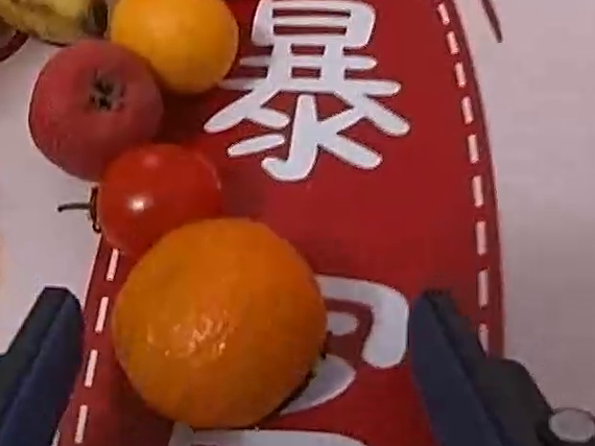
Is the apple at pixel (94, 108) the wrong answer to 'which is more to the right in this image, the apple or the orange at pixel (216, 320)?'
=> Yes.
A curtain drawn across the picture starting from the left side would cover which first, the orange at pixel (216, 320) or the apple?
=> The apple.
